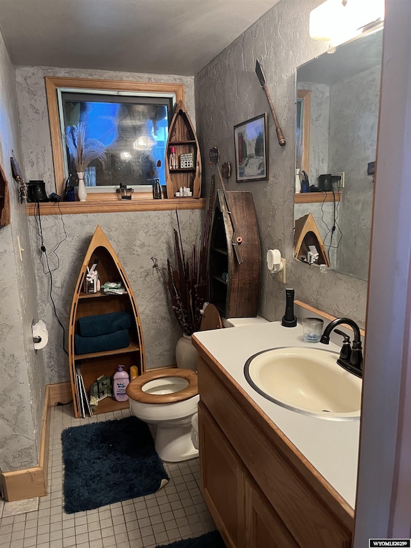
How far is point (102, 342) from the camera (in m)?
2.654
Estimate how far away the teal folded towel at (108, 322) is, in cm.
267.2
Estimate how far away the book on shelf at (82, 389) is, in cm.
268.0
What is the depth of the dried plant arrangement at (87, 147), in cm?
271.3
